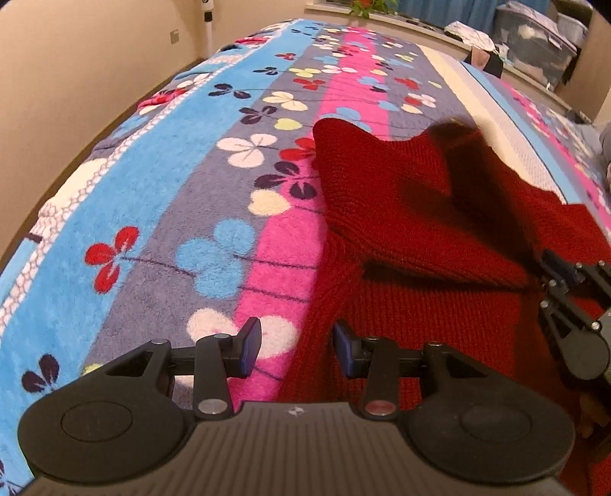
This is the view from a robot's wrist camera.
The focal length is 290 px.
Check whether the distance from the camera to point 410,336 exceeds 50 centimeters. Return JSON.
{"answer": false}

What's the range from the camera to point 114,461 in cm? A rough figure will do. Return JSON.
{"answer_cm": 4}

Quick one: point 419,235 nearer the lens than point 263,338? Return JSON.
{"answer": false}

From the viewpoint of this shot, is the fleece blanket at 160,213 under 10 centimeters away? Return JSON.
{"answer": false}

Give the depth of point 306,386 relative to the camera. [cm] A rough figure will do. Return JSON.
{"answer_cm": 14}

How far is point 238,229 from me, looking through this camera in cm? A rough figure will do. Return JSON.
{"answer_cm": 24}

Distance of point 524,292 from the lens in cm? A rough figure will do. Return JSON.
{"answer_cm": 21}

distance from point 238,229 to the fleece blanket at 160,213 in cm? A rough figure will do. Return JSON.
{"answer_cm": 8}

